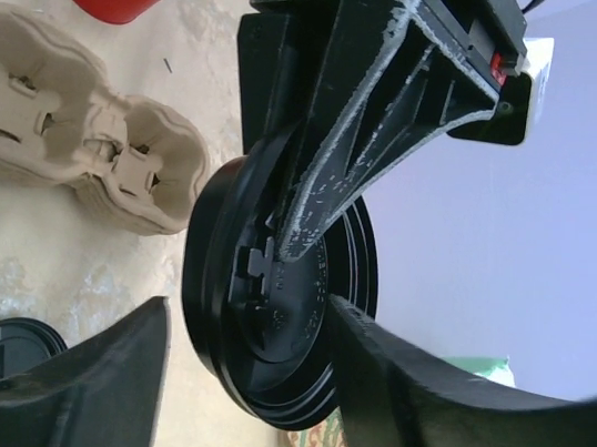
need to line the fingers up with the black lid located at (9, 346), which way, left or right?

Left.

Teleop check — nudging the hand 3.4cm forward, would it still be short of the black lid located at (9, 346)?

Yes.

